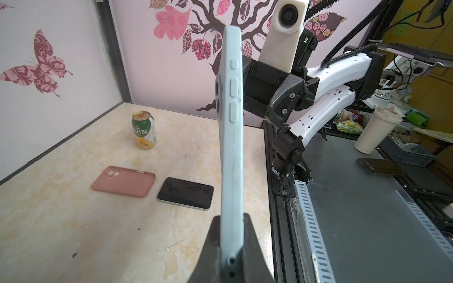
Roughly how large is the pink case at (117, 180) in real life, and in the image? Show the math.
Physical span ≈ 15.7 cm
Edge pixels: (98, 177), (151, 186)
Span in pixels = √((151 - 98)² + (186 - 177)²) = 54 px
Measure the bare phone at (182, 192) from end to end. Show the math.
Physical span ≈ 14.7 cm
Edge pixels: (161, 188), (211, 198)
Span in pixels = √((211 - 161)² + (198 - 188)²) = 51 px
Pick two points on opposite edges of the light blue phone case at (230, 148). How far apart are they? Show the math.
Physical span ≈ 1.2 cm
Edge pixels: (220, 149), (243, 148)
Span in pixels = √((243 - 220)² + (149 - 148)²) = 23 px
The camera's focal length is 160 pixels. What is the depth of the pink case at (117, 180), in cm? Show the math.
Depth = focal length × physical span / span in pixels = 160 × 15.7 / 54 = 46.5 cm
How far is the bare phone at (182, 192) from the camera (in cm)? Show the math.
Depth = focal length × physical span / span in pixels = 160 × 14.7 / 51 = 46.1 cm
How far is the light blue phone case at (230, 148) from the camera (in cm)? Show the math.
Depth = focal length × physical span / span in pixels = 160 × 1.2 / 23 = 8.3 cm
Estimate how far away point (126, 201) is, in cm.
41.6
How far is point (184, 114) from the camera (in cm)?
78.1
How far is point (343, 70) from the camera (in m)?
0.38
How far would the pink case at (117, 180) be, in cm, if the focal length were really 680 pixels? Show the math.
Depth = focal length × physical span / span in pixels = 680 × 15.7 / 54 = 197.7 cm
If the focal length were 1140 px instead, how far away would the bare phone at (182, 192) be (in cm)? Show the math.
Depth = focal length × physical span / span in pixels = 1140 × 14.7 / 51 = 328.6 cm
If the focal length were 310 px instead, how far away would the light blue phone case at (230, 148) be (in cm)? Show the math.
Depth = focal length × physical span / span in pixels = 310 × 1.2 / 23 = 16.2 cm
